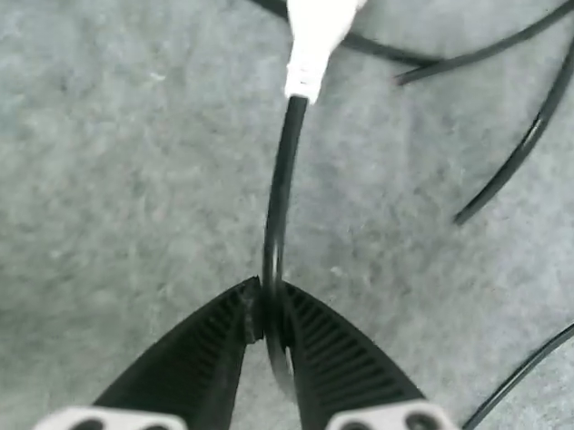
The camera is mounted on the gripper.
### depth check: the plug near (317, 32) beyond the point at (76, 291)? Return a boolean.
False

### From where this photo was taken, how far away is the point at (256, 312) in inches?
About 4.7 in.

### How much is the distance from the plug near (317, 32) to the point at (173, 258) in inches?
About 3.8 in.

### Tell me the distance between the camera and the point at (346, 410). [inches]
About 3.1 in.

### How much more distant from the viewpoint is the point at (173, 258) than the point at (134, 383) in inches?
About 3.1 in.

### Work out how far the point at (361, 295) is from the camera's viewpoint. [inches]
About 7.9 in.

